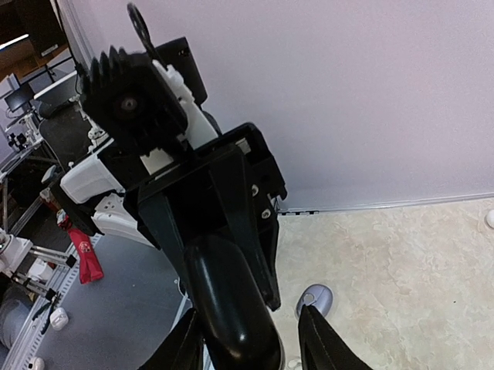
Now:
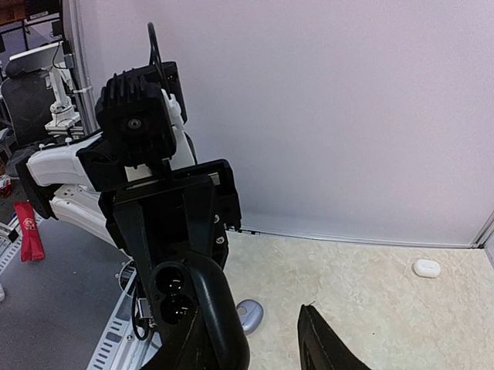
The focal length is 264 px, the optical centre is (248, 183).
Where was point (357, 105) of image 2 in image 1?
[388, 52]
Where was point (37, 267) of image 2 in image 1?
[97, 286]
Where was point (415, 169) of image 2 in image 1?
[467, 109]
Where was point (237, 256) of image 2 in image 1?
[298, 240]
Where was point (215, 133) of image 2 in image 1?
[249, 116]
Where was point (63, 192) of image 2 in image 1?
[104, 206]
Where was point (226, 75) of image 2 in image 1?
[244, 53]
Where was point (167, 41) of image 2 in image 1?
[175, 36]
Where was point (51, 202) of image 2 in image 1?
[93, 218]
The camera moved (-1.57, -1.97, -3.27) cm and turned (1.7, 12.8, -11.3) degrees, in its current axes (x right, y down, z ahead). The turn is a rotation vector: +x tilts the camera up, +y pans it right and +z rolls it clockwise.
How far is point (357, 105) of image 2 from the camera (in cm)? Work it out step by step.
In image 1: (388, 52)
Lens distortion: too large to triangulate
Depth ≈ 41.6 cm
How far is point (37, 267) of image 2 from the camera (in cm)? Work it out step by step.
In image 1: (97, 286)
Lens distortion: too large to triangulate
Depth ≈ 43.3 cm
